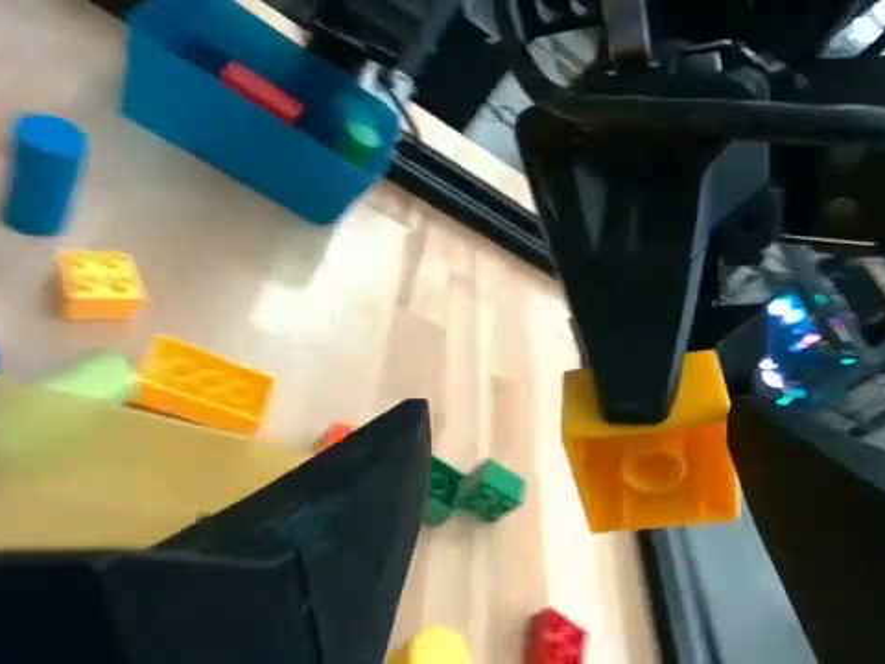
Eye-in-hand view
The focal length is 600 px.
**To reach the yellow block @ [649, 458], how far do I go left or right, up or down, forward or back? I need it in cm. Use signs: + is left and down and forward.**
[-1.4, +0.7, +0.3]

